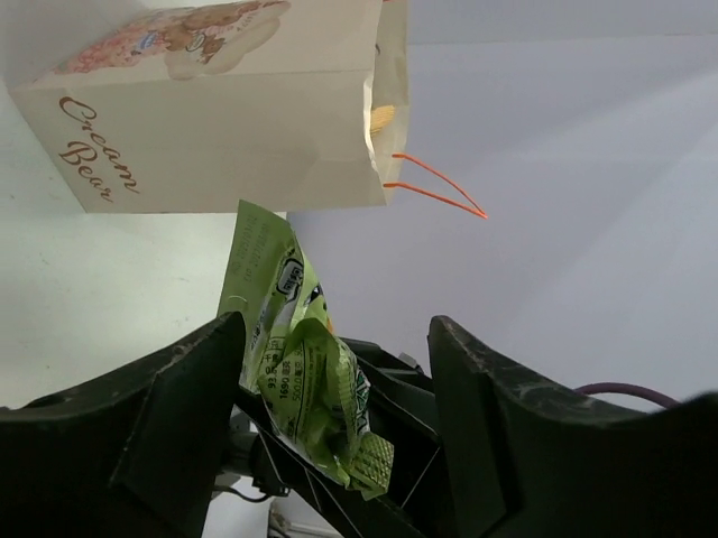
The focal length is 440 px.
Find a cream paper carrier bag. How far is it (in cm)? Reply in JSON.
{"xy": [200, 109], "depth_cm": 29.6}
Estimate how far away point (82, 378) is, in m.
0.393
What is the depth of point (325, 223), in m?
0.937
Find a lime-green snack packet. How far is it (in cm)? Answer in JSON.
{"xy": [310, 381], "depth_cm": 14.8}
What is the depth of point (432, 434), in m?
0.173
